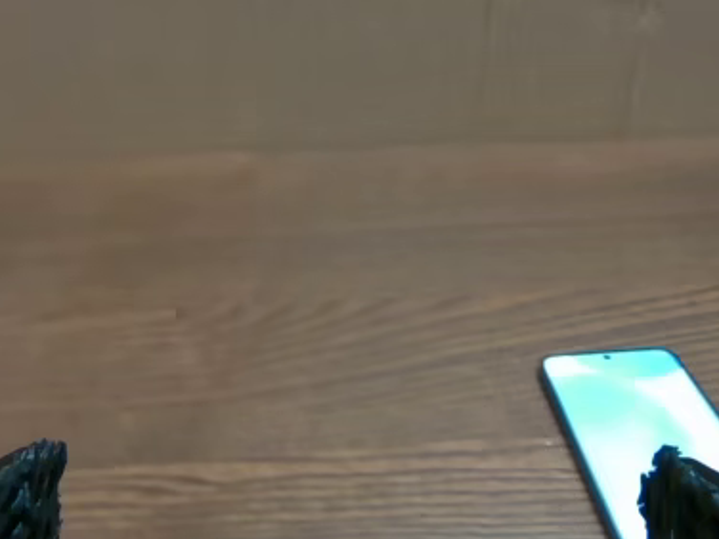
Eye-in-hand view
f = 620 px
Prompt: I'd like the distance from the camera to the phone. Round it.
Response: ~30 centimetres.

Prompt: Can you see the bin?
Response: No.

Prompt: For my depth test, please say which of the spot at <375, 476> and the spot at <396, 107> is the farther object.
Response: The spot at <396, 107>.

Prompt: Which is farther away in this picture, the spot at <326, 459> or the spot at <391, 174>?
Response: The spot at <391, 174>.

